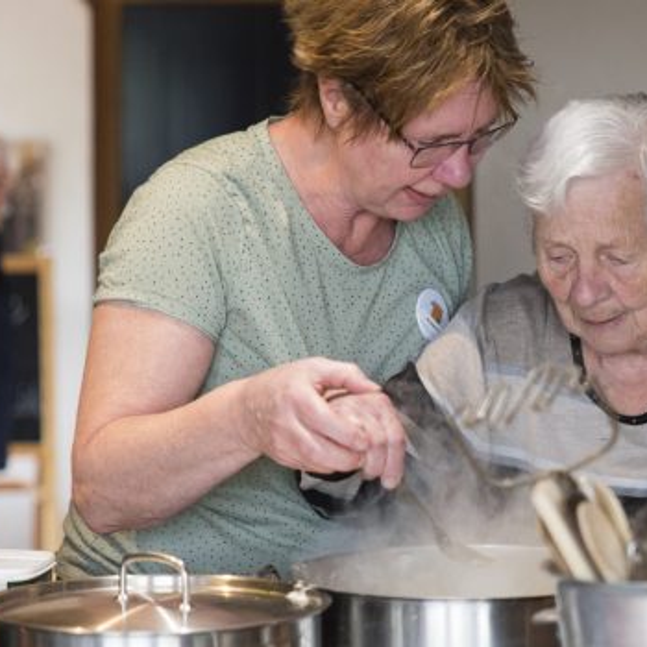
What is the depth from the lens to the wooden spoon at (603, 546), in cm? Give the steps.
Edge pixels: (592, 500), (619, 582)
Physical size across the line of sight ≈ 5.7 cm
Apparent size = √((619 − 592)² + (582 − 500)²) = 86 px
Focal length ≈ 2820 px
Distance = focal length × physical size ÷ apparent size = 2820 × 5.7 ÷ 86 = 186.9 cm
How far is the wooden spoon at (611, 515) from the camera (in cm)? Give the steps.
Edge pixels: (587, 483), (634, 538)
Physical size across the line of sight ≈ 4.8 cm
Apparent size = √((634 − 587)² + (538 − 483)²) = 72 px
Distance = focal length × physical size ÷ apparent size = 2820 × 4.8 ÷ 72 = 188.0 cm
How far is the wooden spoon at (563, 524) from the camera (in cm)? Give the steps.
Edge pixels: (550, 474), (592, 582)
Physical size across the line of sight ≈ 7.6 cm
Apparent size = √((592 − 550)² + (582 − 474)²) = 116 px
Distance = focal length × physical size ÷ apparent size = 2820 × 7.6 ÷ 116 = 184.8 cm
